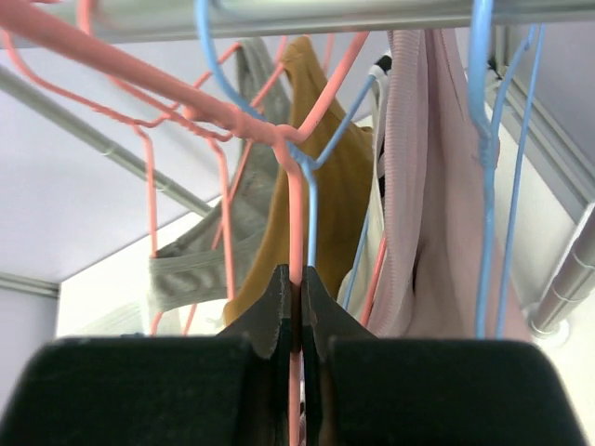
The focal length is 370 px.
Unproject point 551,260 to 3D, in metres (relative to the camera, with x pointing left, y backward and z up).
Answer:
(-0.348, -0.500, -0.047)

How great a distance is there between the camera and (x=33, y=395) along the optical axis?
3.0 centimetres

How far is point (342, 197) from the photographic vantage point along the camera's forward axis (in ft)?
1.23

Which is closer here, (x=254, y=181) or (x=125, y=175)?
(x=254, y=181)

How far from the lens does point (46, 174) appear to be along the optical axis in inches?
25.65

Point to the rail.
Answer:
[280,13]

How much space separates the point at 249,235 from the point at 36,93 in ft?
0.85

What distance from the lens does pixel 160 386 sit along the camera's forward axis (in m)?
0.03

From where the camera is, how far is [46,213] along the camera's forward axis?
73.9cm

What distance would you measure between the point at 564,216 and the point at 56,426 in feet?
2.06

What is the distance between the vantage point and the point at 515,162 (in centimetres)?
57.3

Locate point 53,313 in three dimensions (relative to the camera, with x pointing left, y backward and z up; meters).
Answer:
(0.672, -0.977, -0.235)

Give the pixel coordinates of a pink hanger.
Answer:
[295, 214]

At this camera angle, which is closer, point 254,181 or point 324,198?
point 324,198

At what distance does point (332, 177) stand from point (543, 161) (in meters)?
0.40

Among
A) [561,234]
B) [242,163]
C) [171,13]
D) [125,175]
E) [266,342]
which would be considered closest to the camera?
[266,342]

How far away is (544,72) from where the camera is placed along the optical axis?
565mm

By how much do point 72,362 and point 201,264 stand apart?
318mm

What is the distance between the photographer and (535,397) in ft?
0.10
